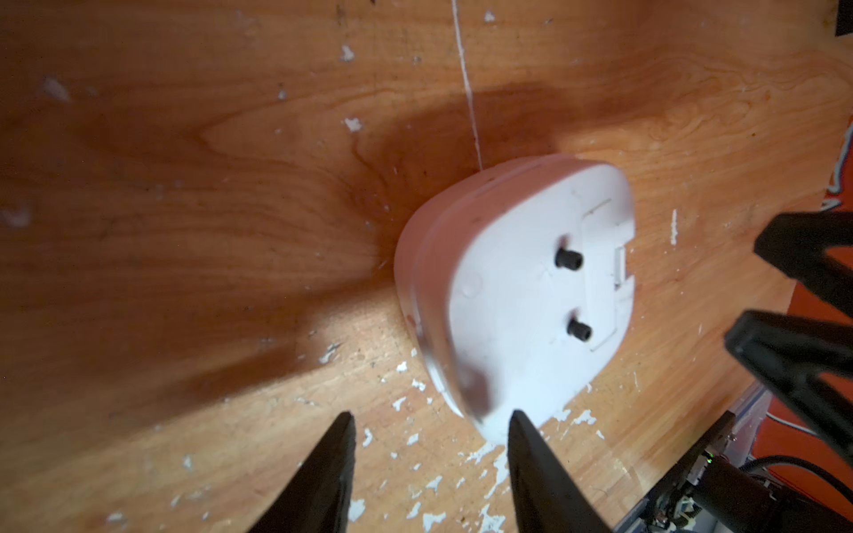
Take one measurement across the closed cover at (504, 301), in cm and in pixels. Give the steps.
Physical size: about 9.2 cm
Opposite edges: (418, 344), (632, 238)
Size in the image = sqrt((632 - 418)^2 + (344 - 238)^2) = 239 px
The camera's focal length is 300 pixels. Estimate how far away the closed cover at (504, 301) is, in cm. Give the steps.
Depth = focal length * physical size / size in the image = 300 * 9.2 / 239 = 11.5 cm
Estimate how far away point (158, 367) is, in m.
0.085
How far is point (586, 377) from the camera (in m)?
0.125
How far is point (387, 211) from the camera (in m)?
0.106
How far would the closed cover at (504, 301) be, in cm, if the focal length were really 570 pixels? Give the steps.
Depth = focal length * physical size / size in the image = 570 * 9.2 / 239 = 21.9 cm
